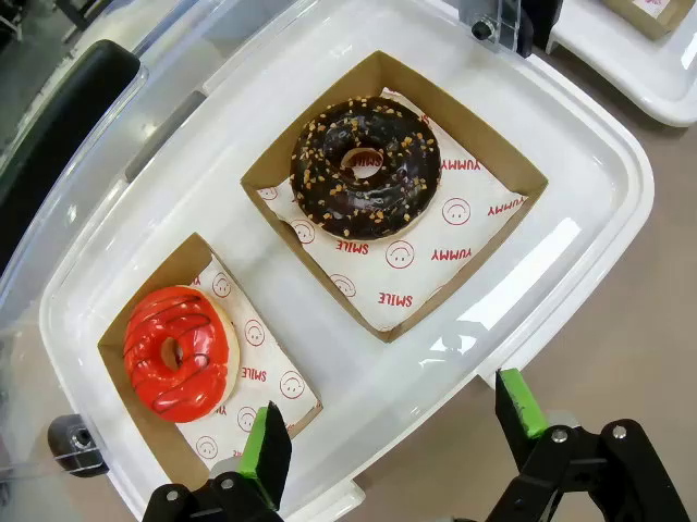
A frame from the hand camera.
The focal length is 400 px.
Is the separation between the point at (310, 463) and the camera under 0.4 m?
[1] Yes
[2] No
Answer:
[1] Yes
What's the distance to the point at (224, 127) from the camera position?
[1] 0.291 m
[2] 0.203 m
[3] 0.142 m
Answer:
[1] 0.291 m
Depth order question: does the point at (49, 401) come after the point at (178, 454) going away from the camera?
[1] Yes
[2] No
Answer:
[1] Yes
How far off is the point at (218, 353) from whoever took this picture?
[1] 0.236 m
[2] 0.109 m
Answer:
[1] 0.236 m
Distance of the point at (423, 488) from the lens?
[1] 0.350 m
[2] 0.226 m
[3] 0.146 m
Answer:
[2] 0.226 m
